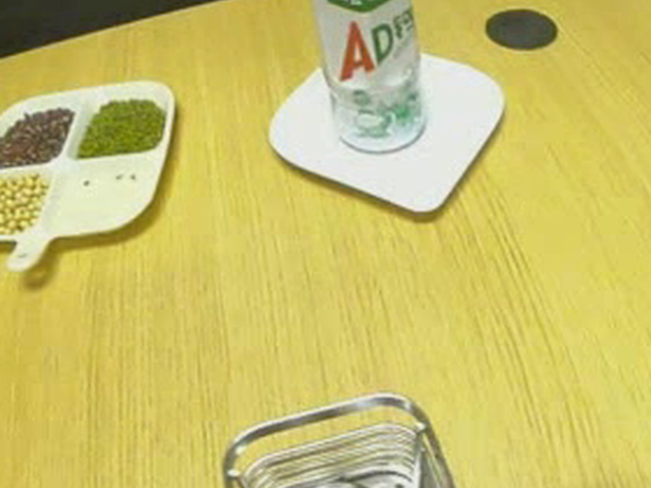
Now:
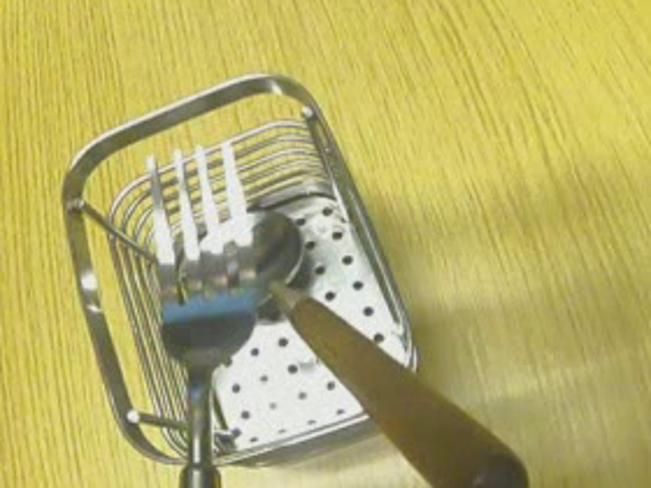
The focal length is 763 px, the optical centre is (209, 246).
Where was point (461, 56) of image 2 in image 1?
[518, 365]
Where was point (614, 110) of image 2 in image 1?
[636, 415]
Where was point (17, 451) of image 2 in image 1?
out of view
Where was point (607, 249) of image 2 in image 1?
out of view
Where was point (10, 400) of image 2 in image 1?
out of view
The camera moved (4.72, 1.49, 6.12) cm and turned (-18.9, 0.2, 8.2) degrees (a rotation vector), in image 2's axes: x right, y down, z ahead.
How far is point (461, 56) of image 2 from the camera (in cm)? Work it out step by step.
Match in image 1: (518, 365)
Lens distortion: too large to triangulate
Estimated depth ≈ 27.5 cm
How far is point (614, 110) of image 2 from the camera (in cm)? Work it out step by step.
Match in image 1: (636, 415)
Lens distortion: too large to triangulate
Estimated depth ≈ 24.4 cm
